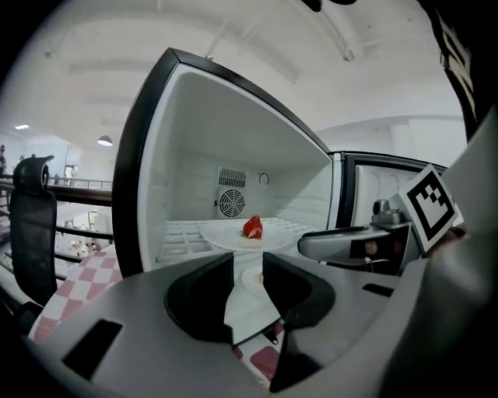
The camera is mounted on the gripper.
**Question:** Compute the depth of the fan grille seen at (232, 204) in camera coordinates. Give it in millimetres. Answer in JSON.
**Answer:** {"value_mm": 331}

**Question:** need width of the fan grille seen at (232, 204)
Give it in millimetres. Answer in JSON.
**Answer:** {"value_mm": 80}

